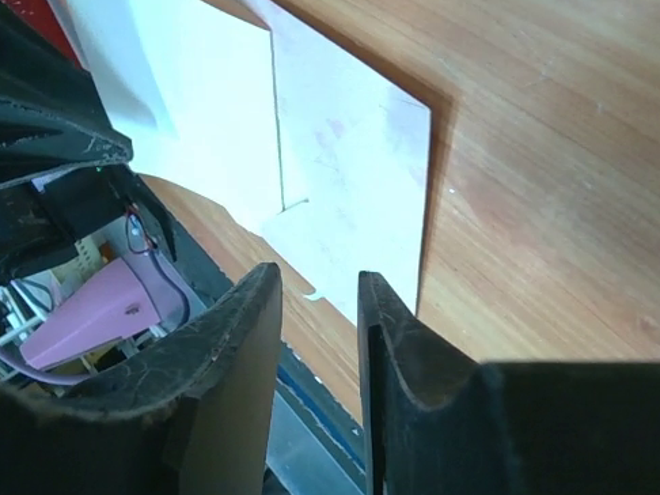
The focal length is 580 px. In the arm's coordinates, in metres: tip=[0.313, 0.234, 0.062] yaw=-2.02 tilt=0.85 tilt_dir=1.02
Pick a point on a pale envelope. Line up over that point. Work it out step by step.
Pale envelope: pixel (348, 146)
Going straight down, the gripper lands at: (447, 186)
Gap right in the picture ~ -0.045 m
Gap up in the picture ~ -0.013 m (as if seen from straight overhead; perspective puts the point's pixel above the landing spot)
Picture right, in the arm's axes = (cos(yaw), sin(yaw)) = (cos(-2.02), sin(-2.02)) = (-0.434, -0.901)
Picture up, in the arm's axes = (-sin(yaw), cos(yaw)) = (0.901, -0.434)
Move = gap right * picture right + gap up * picture up = -0.045 * (-0.434, -0.901) + (-0.013) * (0.901, -0.434) = (0.008, 0.046) m
Goal = tip + move = (0.313, 0.234) + (0.008, 0.046) = (0.321, 0.280) m
Length of the move = sqrt(0.008**2 + 0.046**2) = 0.047 m
Lined up before moving (within 0.02 m)? 0.047 >= 0.02, so no
